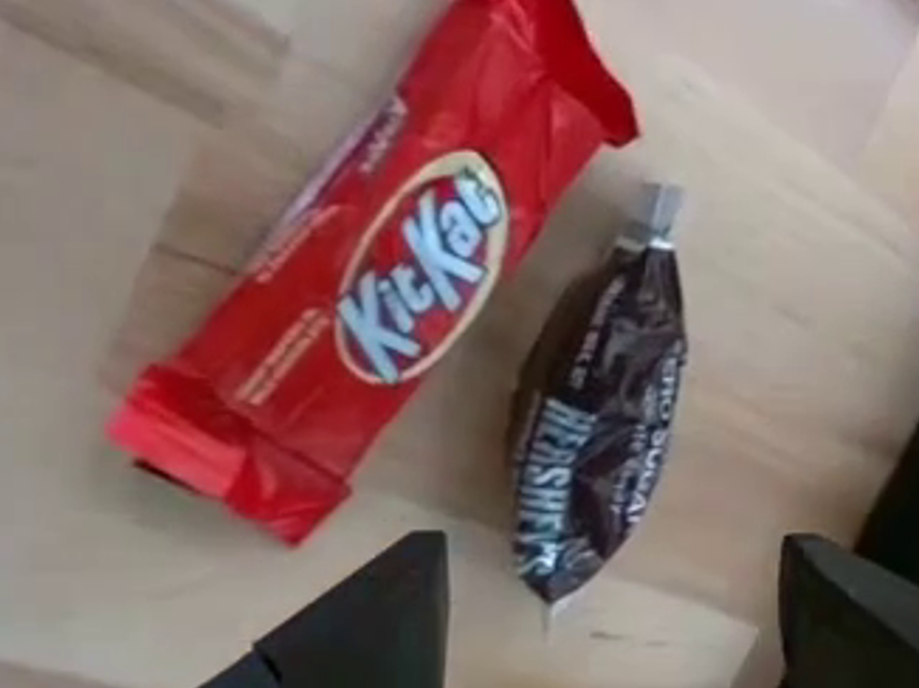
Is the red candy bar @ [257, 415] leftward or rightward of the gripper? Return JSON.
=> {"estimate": "left"}
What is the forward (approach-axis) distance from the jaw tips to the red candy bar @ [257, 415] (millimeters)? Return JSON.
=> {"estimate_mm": 34}
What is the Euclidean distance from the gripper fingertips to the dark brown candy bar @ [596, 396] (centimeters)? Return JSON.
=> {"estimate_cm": 5.1}
